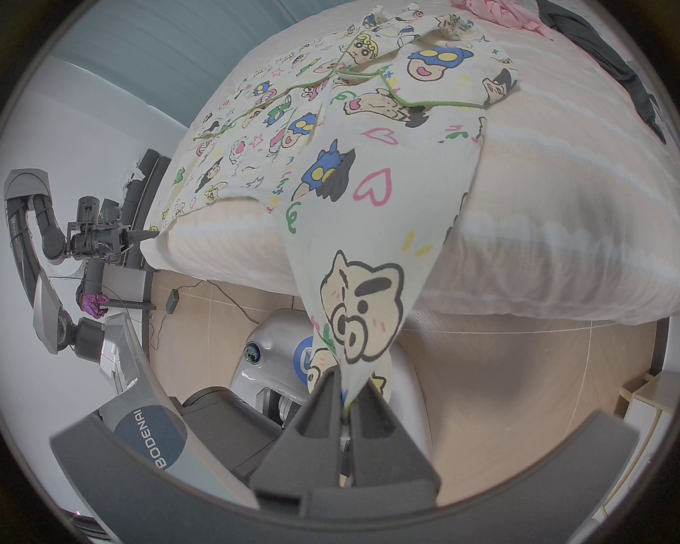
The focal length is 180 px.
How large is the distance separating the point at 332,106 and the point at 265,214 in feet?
0.396

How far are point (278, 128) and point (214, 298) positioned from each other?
38.07 inches

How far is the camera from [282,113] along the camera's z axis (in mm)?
177

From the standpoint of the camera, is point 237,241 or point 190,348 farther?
point 190,348

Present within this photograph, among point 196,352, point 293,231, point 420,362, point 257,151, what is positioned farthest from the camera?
point 196,352

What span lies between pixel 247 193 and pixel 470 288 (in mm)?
227

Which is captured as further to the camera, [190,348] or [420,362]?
[190,348]

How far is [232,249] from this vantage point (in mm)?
197

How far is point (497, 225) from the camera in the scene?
9.3cm

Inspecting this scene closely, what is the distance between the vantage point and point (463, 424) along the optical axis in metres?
0.396

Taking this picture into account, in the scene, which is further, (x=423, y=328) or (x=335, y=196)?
(x=423, y=328)

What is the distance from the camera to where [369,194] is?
3.64 inches

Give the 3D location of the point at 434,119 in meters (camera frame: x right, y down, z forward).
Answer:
(0.065, -0.104, 0.094)

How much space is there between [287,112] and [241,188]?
0.358 ft

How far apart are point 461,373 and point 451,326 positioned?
0.476 ft

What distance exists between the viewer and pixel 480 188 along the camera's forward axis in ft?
0.298

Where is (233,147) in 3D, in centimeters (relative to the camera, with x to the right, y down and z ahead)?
(-15.9, -18.6, 21.6)

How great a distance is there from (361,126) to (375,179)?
61 mm

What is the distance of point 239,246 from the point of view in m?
0.190

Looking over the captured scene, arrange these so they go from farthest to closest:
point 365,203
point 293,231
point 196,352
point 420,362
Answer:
point 196,352 > point 420,362 > point 293,231 > point 365,203

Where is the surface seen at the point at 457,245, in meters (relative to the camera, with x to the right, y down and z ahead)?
(0.078, -0.018, 0.109)

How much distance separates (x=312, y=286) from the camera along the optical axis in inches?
4.00

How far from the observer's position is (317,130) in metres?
0.143
